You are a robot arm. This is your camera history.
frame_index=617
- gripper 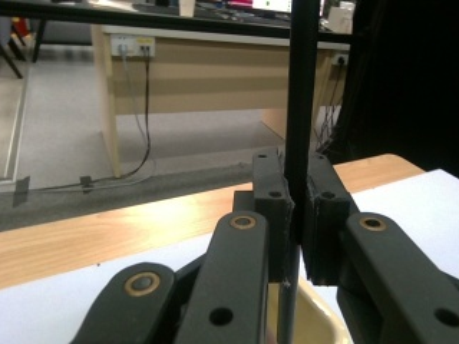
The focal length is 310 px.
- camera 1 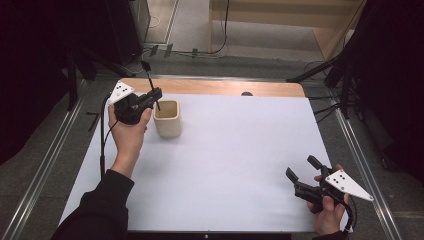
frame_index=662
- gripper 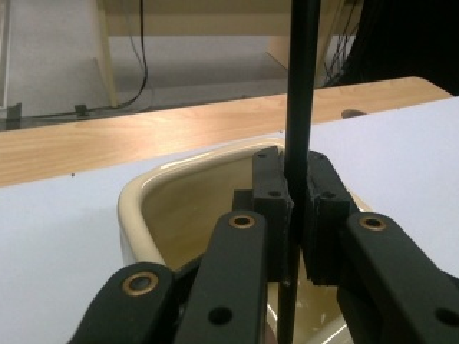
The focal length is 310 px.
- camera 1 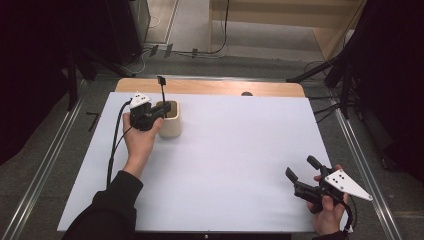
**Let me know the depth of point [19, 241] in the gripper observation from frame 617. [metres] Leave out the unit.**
0.4

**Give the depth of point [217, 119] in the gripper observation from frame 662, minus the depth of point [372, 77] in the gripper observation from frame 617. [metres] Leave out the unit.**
-1.0

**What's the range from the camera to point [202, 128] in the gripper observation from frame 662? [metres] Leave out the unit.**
0.4

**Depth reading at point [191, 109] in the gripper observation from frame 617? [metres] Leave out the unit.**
1.6

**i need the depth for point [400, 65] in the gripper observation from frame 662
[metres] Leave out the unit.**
1.2

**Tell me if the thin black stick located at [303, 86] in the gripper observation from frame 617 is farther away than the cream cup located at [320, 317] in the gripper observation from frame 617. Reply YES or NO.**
NO

